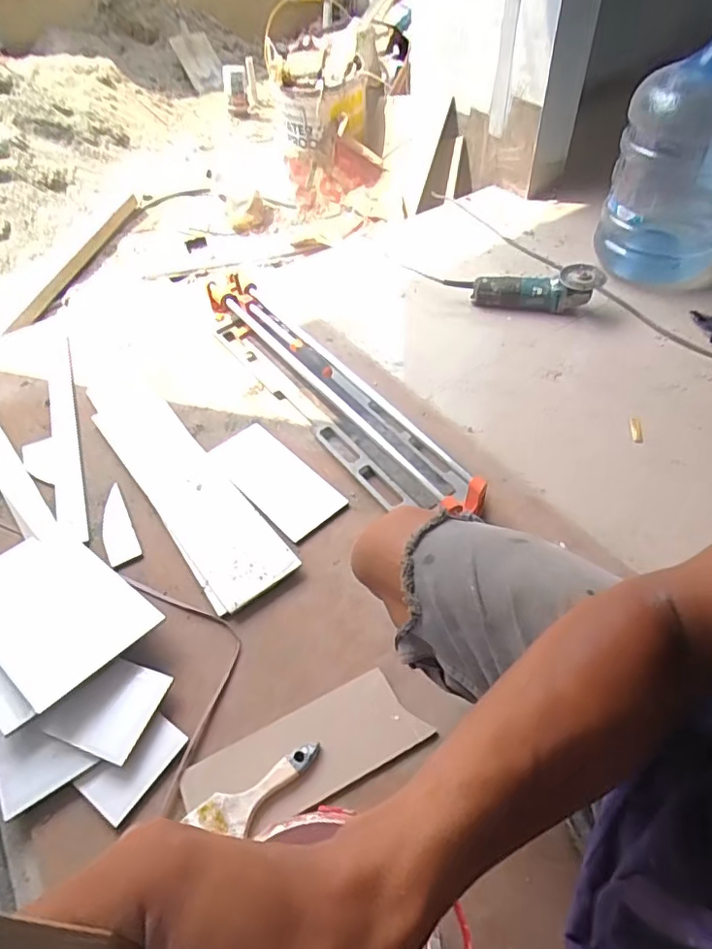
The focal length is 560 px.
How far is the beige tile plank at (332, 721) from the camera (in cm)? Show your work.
Endpoints: (189, 814), (400, 702)
Physical size ≈ 27.5 cm
Size in pixels = √((400 − 189)² + (814 − 702)²) = 239 px
Distance = focal length × physical size / size in pixels = 560 × 27.5 / 239 = 64.4 cm
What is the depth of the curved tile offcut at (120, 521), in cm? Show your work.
Endpoints: (113, 484), (139, 558)
Physical size ≈ 12.3 cm
Size in pixels = √((139 − 113)² + (558 − 484)²) = 78 px
Distance = focal length × physical size / size in pixels = 560 × 12.3 / 78 = 88.3 cm
